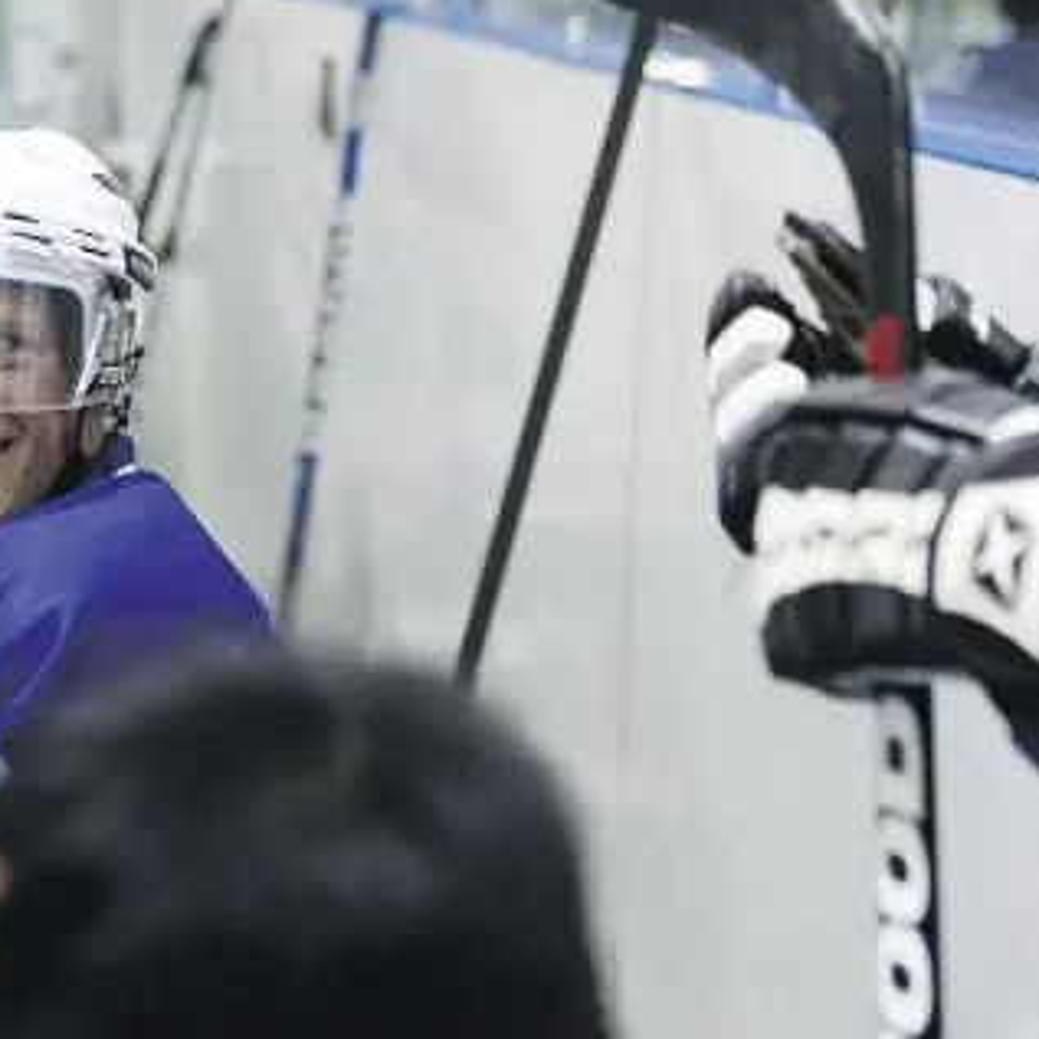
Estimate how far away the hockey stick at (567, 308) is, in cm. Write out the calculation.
Edge pixels: (648, 14), (460, 684)
True size ~ 40.7 cm
Size in the image = sqrt((648 - 460)**2 + (684 - 14)**2) = 696 px
Focal length ~ 7430 px
Depth = focal length * true size / size in the image = 7430 * 40.7 / 696 = 434.5 cm
